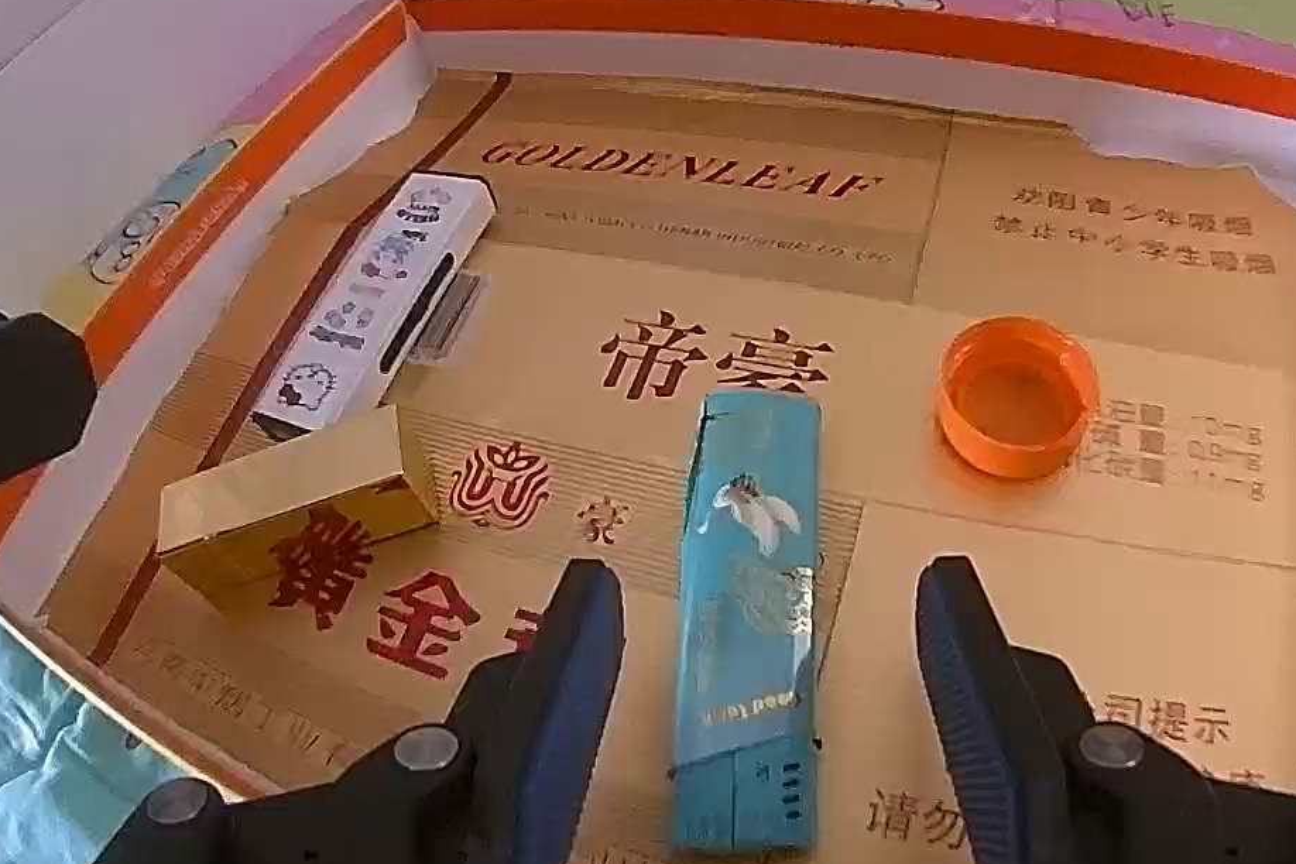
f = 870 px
If this image were split down the middle into two tiles, which tile would hold the orange cap at (1015, 393), right or left?
[a] left
[b] right
-> [b]
If this photo were printed on thin paper and viewed from the back against a light, which side would the orange cap at (1015, 393) be on, right or left?
[a] left
[b] right
-> [a]
